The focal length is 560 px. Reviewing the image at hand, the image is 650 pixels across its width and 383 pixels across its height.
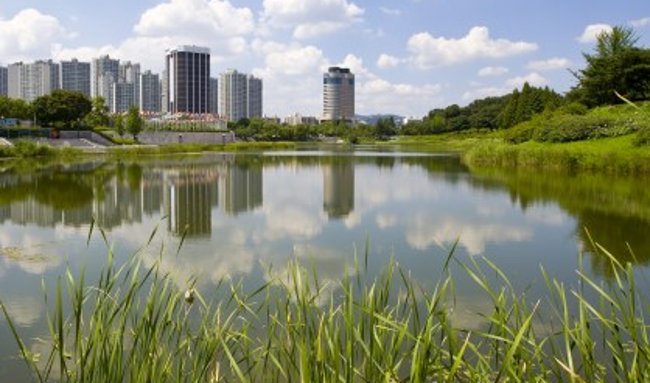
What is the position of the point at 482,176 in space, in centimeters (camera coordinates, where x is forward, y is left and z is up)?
(1931, -511, 46)

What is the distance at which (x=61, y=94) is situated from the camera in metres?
53.0

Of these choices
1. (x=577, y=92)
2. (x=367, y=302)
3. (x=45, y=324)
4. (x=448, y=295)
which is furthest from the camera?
(x=577, y=92)

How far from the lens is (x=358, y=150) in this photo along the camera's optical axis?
48429 mm

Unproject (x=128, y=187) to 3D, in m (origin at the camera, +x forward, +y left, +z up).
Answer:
(15.66, 5.73, 0.11)

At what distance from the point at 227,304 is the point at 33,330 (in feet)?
5.01

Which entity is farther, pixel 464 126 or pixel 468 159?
pixel 464 126

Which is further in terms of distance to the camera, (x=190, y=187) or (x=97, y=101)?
(x=97, y=101)

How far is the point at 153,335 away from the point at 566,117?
28892 millimetres

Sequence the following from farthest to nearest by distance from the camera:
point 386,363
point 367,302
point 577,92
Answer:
point 577,92, point 367,302, point 386,363

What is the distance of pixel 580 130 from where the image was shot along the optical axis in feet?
84.6

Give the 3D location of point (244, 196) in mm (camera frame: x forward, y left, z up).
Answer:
(13667, 2011, -141)

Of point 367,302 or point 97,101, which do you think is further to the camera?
point 97,101

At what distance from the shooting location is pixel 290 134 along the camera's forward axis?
75987 mm

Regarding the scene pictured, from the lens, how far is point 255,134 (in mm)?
74162

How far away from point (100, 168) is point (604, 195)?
61.5 feet

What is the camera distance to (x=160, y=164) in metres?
27.5

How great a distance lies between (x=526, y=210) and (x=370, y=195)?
3807 mm

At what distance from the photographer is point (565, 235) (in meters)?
8.55

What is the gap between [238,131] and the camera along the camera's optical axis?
75510 millimetres

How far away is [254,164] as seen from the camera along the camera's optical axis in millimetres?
28127

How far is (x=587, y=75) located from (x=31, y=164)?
1250 inches

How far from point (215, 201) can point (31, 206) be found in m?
3.98
